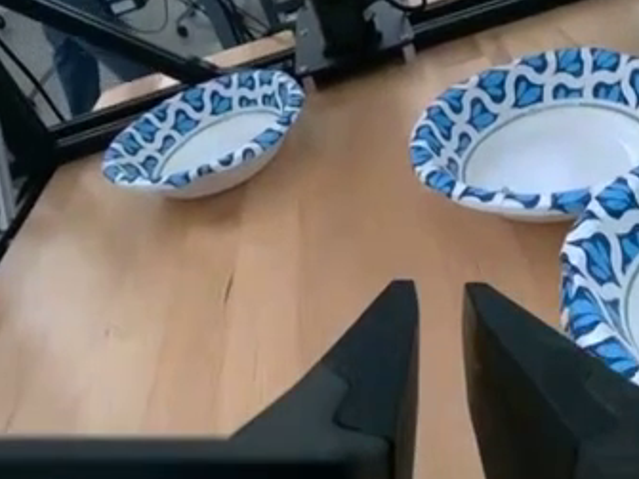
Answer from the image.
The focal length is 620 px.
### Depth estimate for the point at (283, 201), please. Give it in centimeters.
48.8 cm

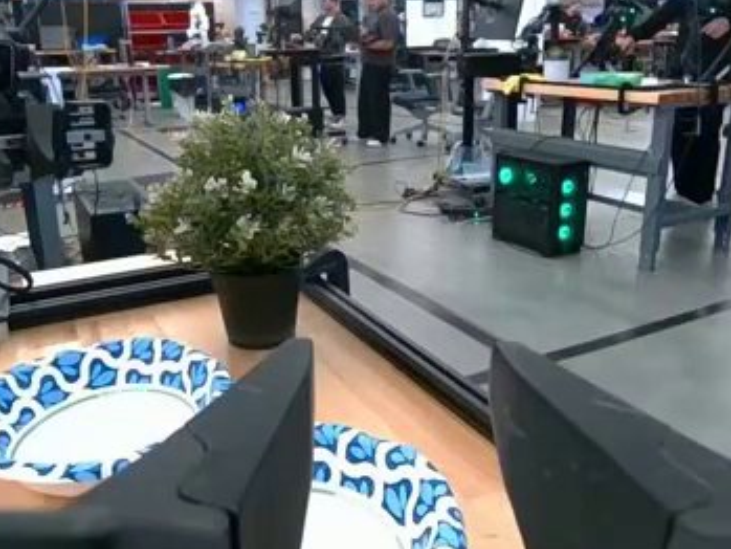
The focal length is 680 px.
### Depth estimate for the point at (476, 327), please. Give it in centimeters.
281.3 cm

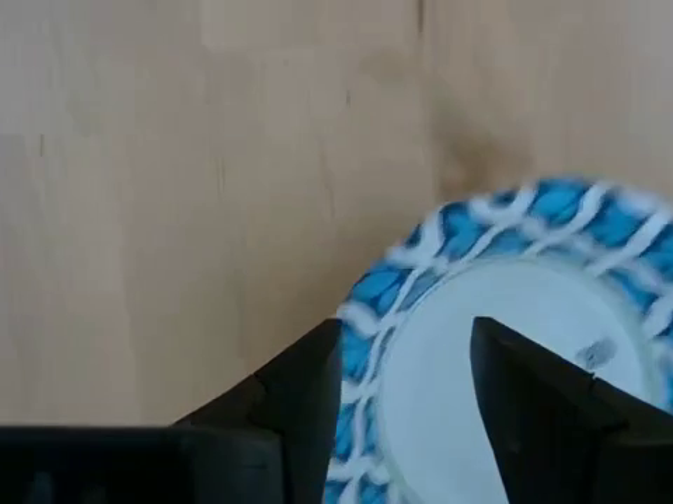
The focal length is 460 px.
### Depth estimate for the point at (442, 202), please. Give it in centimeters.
21.6 cm

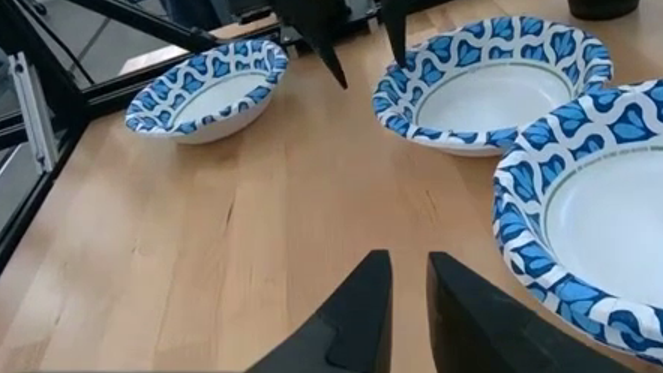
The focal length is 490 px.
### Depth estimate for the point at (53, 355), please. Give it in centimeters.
35.7 cm

